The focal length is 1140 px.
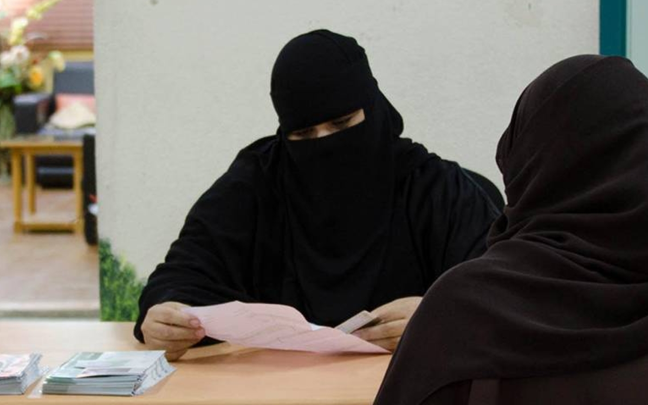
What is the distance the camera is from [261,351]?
2296 mm

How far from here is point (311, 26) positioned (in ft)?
12.2

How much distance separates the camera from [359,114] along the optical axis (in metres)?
2.41

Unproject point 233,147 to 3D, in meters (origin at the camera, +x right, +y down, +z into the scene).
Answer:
(-0.30, -0.18, 3.76)

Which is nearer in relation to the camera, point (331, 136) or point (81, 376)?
point (81, 376)

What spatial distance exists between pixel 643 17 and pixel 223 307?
7.38ft

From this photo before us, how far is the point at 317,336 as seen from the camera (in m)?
2.10

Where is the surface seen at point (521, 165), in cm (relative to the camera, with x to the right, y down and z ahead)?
(27, -5, 156)

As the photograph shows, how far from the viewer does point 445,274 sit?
1.46 m

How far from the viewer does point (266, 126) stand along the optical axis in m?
3.75

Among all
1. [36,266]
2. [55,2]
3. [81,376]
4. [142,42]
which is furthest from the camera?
[55,2]

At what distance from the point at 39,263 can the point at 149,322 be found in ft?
15.7

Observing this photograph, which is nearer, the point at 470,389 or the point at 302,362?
the point at 470,389

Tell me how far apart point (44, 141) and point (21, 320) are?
2.63 metres

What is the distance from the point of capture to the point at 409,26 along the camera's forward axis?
3722mm

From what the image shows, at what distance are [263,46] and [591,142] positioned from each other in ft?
7.78

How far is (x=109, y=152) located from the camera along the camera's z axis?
3.76m

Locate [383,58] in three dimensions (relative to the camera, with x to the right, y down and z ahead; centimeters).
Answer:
(19, -47, 374)

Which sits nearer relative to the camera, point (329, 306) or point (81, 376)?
point (81, 376)

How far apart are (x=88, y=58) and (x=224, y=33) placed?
7366mm

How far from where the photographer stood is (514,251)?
1450 mm

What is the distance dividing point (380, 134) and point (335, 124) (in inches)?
4.1

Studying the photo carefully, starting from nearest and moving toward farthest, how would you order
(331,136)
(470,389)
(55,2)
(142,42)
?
(470,389), (331,136), (142,42), (55,2)
